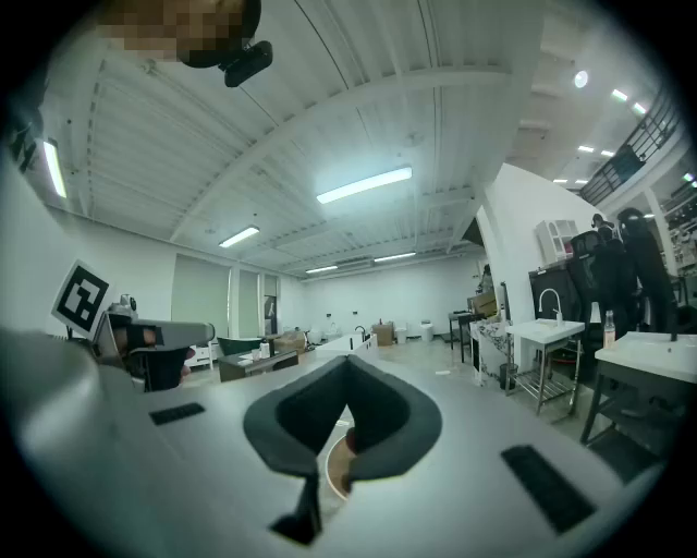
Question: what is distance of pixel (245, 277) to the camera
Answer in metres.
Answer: about 4.33 metres

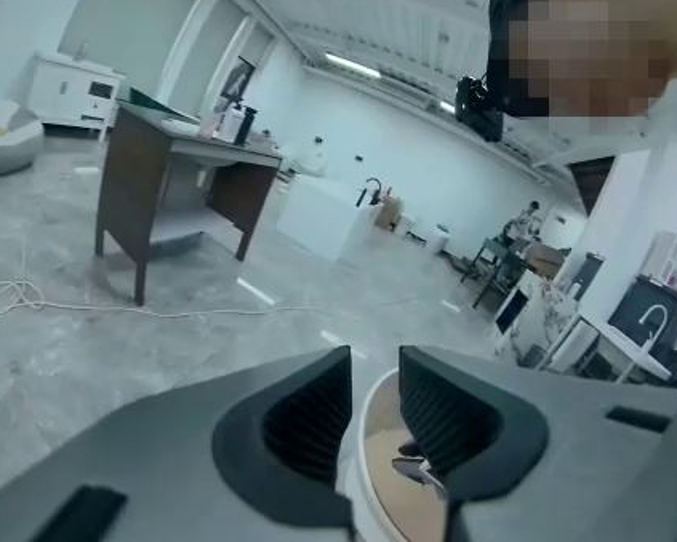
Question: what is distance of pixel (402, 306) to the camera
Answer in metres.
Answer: about 1.99 metres

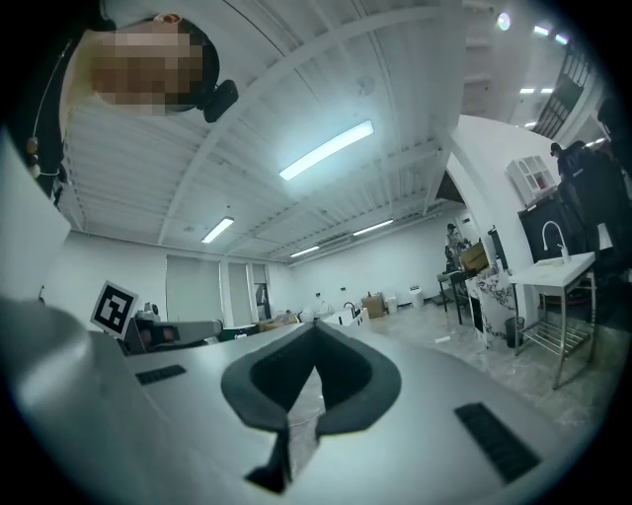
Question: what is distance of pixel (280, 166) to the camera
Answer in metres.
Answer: about 1.84 metres

